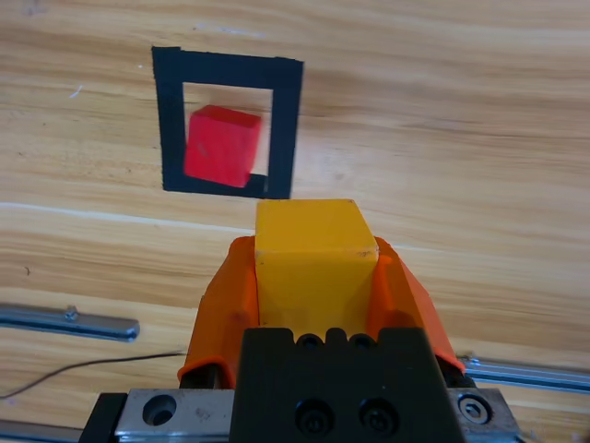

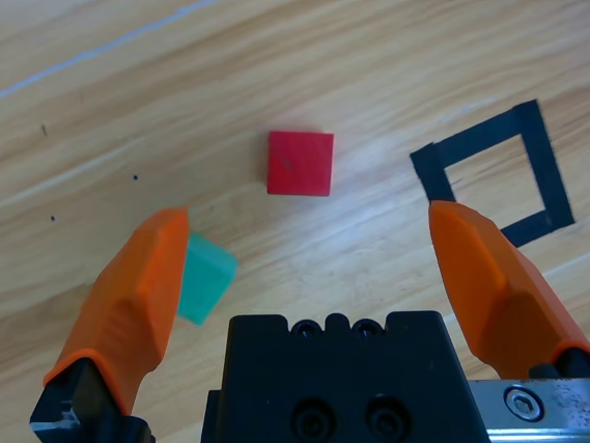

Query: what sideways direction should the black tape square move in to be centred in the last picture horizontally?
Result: Left
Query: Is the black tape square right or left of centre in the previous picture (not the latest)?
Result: Left
